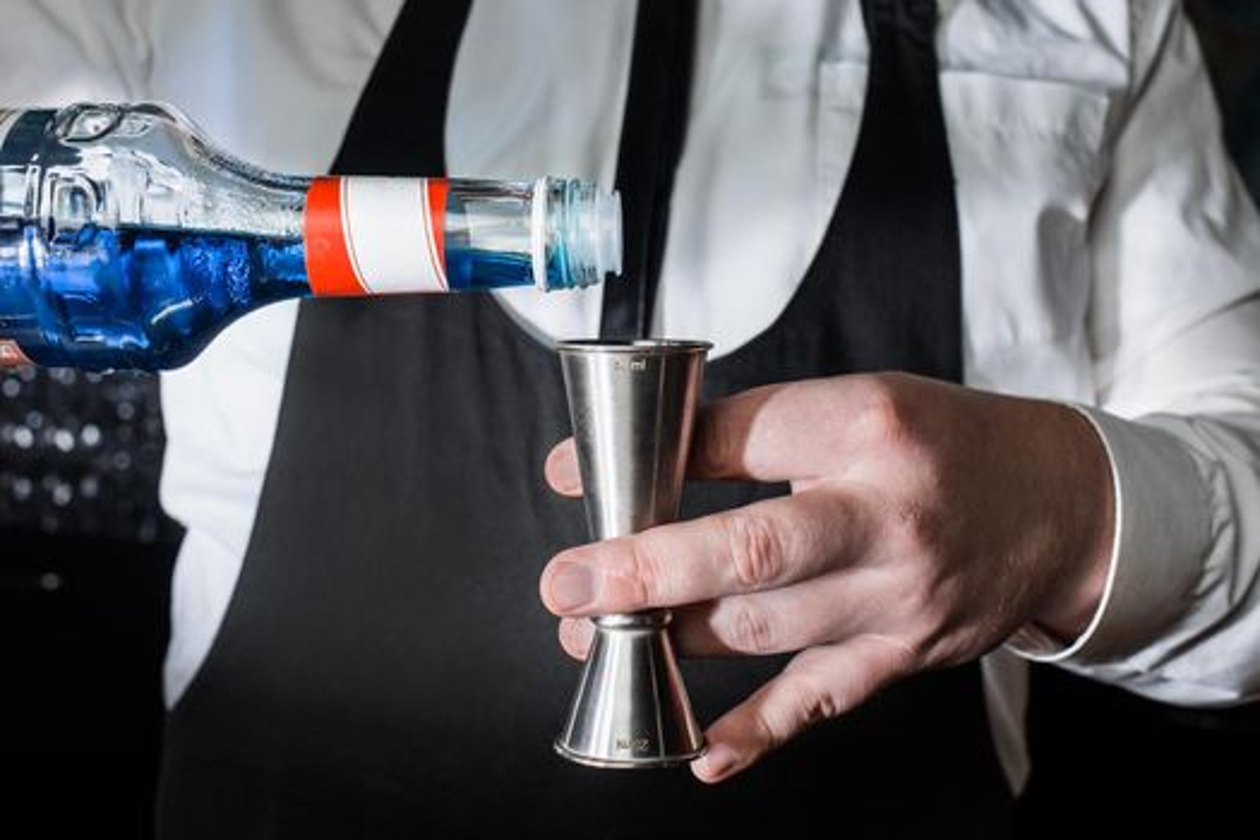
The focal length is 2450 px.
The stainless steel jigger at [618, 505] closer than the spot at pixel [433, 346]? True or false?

true

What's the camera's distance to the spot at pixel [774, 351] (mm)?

908mm

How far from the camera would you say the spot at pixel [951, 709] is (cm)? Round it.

95cm

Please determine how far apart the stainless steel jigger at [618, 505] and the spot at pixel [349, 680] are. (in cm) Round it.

27cm

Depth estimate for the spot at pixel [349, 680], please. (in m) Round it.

0.90m

